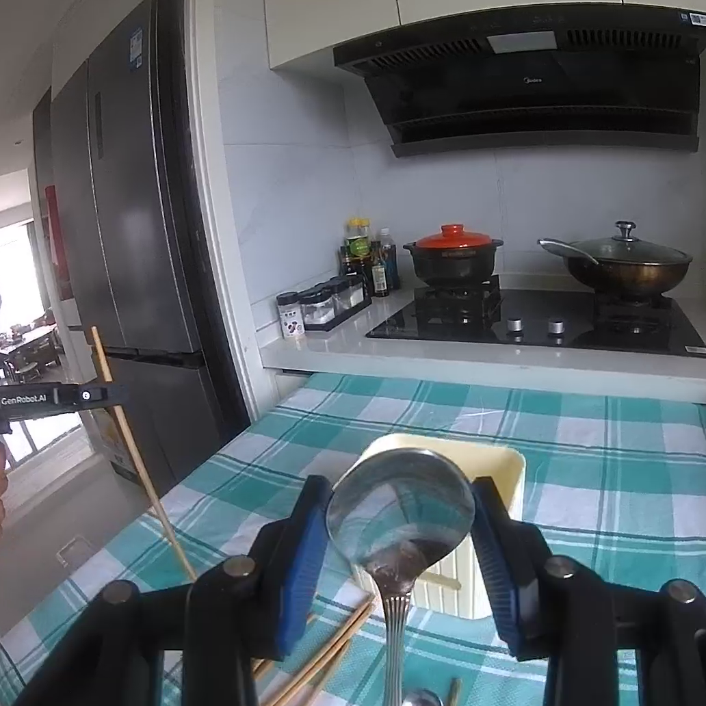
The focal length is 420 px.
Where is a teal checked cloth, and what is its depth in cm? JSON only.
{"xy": [650, 492], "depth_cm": 46.2}
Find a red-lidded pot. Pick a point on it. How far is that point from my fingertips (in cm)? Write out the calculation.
Where the fingertips would meet: pixel (401, 490), depth ≈ 12.9 cm
Red-lidded pot: pixel (456, 254), depth ≈ 94.6 cm
Forward = object depth − fingertip depth = 94.6 − 12.9 = 81.7 cm
Right of the fingertips ≈ 13.5 cm
Down from the fingertips ≈ -31.6 cm
Straight-line distance = √(forward² + right² + down²) = √(81.7² + 13.5² + (-31.6)²) = 88.6 cm
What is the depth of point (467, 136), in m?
1.033
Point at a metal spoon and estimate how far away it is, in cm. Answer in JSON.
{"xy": [399, 510], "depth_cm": 10.6}
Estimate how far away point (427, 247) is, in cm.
96.5
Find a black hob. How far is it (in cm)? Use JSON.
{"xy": [482, 312], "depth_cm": 97.7}
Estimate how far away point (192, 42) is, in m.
0.629
